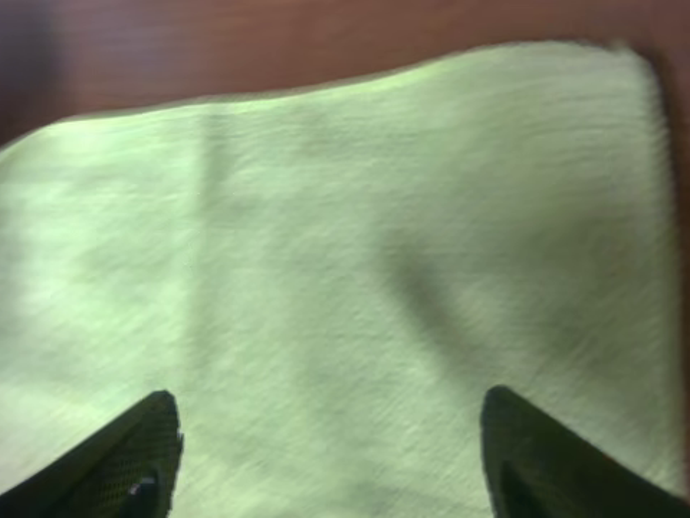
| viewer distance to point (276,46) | 7 in |
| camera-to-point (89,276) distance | 9 in |
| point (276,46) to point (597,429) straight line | 7 in |
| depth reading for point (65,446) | 8 in |
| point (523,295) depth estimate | 6 in |
